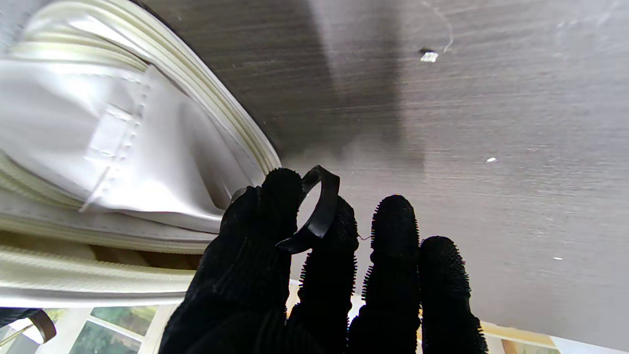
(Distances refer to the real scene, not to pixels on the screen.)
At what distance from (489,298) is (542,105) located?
0.295 m

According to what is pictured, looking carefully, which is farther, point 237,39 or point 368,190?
point 368,190

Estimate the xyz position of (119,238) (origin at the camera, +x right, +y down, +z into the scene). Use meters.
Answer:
(-0.080, 0.025, 0.108)

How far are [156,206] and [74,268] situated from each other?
34mm

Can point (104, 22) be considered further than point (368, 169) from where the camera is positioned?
No

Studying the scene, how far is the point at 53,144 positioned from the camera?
9.4 centimetres

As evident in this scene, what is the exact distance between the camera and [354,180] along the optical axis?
0.564 feet

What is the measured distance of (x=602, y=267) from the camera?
0.183m

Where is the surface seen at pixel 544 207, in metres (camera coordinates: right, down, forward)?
(0.122, 0.016, 0.145)

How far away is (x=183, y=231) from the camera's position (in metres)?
0.128

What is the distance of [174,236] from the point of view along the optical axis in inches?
4.90

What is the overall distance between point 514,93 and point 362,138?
6.1 cm

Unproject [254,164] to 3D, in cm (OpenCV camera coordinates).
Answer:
(-3.2, -0.7, 14.5)

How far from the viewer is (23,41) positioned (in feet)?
0.307

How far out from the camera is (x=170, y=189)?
0.358 feet

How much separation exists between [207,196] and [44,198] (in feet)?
0.187

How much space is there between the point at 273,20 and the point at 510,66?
7.9 cm

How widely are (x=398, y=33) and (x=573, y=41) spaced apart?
0.048 metres

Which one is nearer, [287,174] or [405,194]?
[287,174]

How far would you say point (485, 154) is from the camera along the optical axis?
0.405ft

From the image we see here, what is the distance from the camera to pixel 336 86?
0.369 ft
